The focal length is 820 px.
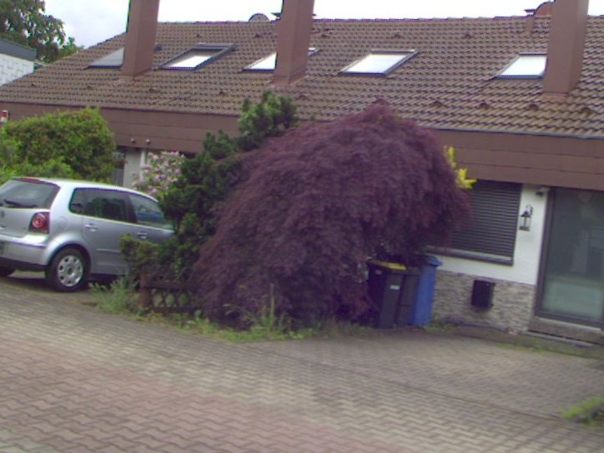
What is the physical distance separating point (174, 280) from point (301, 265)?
2485 mm

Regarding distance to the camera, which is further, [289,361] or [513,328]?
[513,328]

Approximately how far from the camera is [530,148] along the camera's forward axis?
12559 millimetres

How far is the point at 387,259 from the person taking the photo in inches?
510

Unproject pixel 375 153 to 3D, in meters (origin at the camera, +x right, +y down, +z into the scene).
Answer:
(0.90, -0.85, 9.87)

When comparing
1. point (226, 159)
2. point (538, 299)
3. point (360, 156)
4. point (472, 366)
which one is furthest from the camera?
point (538, 299)

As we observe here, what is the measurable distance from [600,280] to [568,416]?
6055 mm

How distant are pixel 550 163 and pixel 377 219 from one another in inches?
161

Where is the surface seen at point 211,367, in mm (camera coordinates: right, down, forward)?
(-801, 1220, 7427)

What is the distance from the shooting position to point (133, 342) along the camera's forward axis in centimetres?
812

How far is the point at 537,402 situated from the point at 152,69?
597 inches

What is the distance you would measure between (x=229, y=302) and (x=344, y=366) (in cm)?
228

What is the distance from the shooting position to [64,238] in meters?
10.8

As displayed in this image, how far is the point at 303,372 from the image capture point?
7.51 m

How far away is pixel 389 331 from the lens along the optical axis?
11.3m

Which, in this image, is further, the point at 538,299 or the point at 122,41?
the point at 122,41

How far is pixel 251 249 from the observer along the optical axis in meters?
10.0

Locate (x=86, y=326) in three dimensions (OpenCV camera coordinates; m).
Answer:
(-2.25, 1.02, 8.76)

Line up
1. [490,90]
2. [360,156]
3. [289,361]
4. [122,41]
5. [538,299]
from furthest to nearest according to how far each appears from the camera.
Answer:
1. [122,41]
2. [490,90]
3. [538,299]
4. [360,156]
5. [289,361]

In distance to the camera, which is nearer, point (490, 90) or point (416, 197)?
point (416, 197)

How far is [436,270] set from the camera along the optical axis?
12901 mm

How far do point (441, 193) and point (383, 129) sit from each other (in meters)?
1.22

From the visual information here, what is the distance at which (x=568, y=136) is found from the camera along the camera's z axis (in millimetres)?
12299
